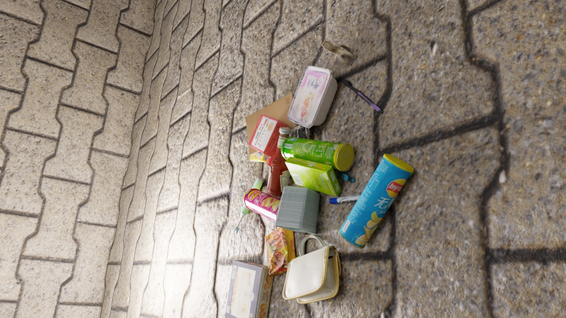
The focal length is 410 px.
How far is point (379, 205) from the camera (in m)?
0.865
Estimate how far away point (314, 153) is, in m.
1.053
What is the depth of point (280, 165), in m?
1.175
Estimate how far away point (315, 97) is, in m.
1.150
